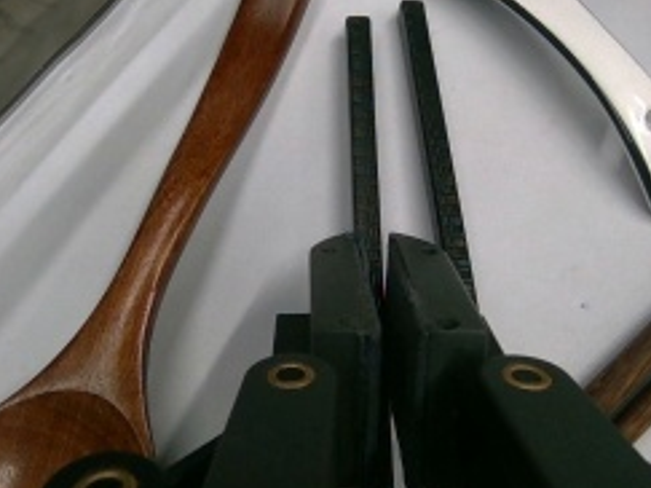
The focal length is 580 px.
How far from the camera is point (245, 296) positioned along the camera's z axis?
11.4cm

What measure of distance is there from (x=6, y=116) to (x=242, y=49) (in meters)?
0.055

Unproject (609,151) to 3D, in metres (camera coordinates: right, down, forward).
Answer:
(0.067, -0.022, 0.136)

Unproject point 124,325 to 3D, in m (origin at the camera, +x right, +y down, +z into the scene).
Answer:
(-0.035, 0.014, 0.100)

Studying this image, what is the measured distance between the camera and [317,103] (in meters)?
0.137

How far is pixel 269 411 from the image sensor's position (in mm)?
64

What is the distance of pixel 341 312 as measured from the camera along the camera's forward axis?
79mm

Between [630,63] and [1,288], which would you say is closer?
[1,288]

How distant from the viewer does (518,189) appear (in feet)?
0.427

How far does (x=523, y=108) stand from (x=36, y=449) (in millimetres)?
124

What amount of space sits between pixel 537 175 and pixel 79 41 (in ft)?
0.370

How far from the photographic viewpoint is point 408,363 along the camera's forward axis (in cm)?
7.9

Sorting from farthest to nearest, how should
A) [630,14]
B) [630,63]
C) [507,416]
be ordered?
[630,14] → [630,63] → [507,416]

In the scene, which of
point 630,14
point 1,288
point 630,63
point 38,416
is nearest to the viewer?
point 38,416

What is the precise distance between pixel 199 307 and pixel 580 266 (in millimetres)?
79

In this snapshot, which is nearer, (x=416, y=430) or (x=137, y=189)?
(x=416, y=430)

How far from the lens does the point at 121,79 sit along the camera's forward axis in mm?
136

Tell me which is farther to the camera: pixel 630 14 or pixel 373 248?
pixel 630 14

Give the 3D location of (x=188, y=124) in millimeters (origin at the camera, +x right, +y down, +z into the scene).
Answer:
(-29, -25, 124)

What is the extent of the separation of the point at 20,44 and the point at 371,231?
3.37 inches

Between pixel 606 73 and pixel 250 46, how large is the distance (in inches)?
3.19

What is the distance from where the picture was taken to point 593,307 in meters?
0.119

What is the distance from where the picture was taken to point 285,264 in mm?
118
